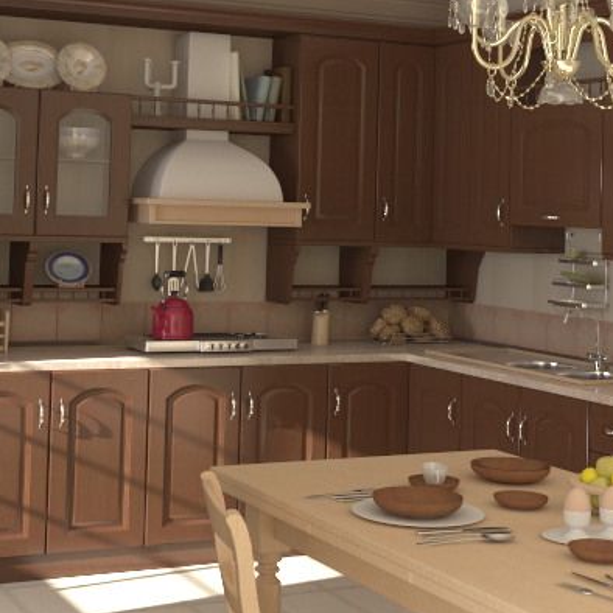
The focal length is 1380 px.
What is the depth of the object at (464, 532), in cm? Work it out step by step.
Edges: (415, 532), (512, 531)
Actual size ≈ 20.7 cm
Size in the image = √((512 − 415)² + (532 − 531)²) = 97 px
Depth = focal length × actual size / size in the image = 1380 × 20.7 / 97 = 294.5 cm
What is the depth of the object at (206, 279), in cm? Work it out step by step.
Edges: (206, 239), (206, 292)
Actual size ≈ 24.1 cm
Size in the image = 292 − 239 = 53 px
Depth = focal length × actual size / size in the image = 1380 × 24.1 / 53 = 627.5 cm
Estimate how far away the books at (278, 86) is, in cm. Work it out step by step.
Edges: (280, 66), (277, 121)
Actual size ≈ 25.3 cm
Size in the image = √((280 − 277)² + (121 − 66)²) = 55 px
Depth = focal length × actual size / size in the image = 1380 × 25.3 / 55 = 634.8 cm
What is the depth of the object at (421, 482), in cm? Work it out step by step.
Edges: (407, 479), (458, 484)
Actual size ≈ 12.7 cm
Size in the image = √((458 − 407)² + (484 − 479)²) = 51 px
Depth = focal length × actual size / size in the image = 1380 × 12.7 / 51 = 343.6 cm
